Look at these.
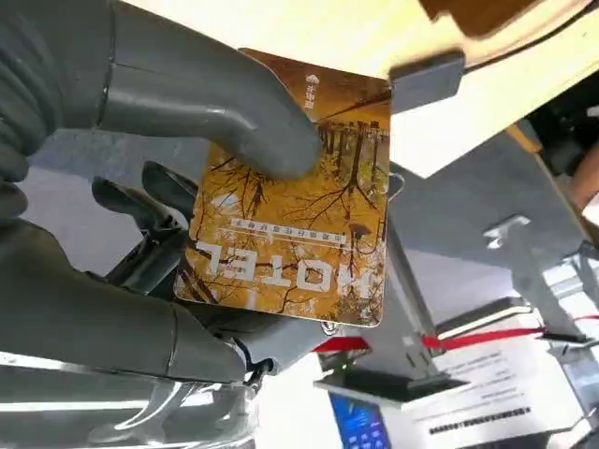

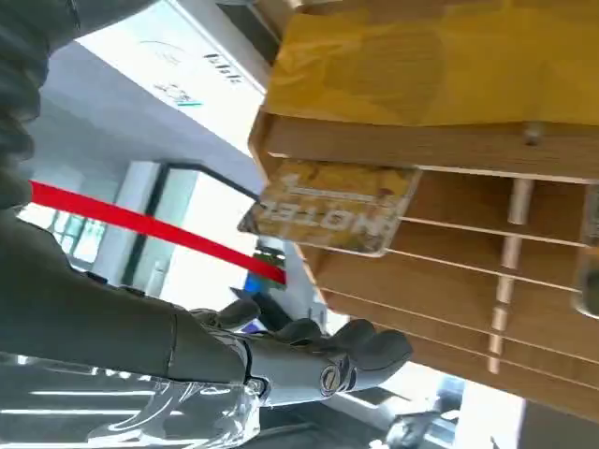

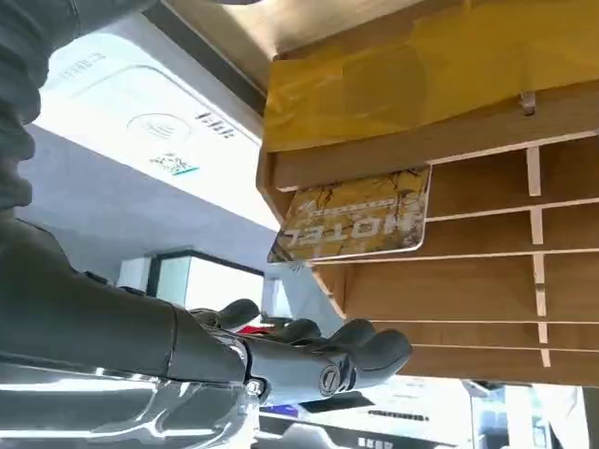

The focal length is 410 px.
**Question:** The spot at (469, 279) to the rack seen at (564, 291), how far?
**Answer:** It comes to 4 cm.

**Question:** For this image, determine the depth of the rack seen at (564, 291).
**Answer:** Roughly 18 cm.

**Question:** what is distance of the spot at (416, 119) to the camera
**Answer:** Maybe 14 cm.

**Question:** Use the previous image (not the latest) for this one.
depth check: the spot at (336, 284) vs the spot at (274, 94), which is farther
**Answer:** The spot at (336, 284) lies farther out.

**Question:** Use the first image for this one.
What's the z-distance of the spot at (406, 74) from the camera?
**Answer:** It's about 34 cm away.

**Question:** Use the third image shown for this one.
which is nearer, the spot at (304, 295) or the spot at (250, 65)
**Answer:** The spot at (250, 65) is nearer.

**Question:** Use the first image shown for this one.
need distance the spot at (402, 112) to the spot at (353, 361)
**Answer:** ~85 cm

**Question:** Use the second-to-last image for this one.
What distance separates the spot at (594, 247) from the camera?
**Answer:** Somewhere near 10 cm.

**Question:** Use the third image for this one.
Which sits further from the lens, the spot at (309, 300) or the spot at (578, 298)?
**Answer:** The farther one is the spot at (309, 300).

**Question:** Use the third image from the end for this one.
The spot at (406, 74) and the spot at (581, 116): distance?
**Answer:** That's roughly 57 cm.

